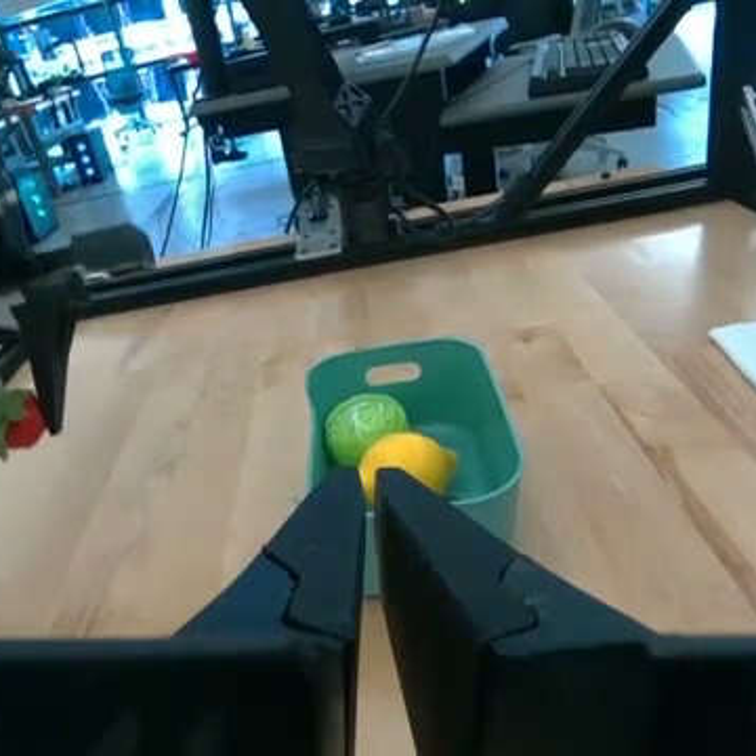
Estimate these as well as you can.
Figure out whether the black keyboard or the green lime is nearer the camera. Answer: The green lime.
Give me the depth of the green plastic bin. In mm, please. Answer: About 412 mm.
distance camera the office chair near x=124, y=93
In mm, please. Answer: About 4358 mm.
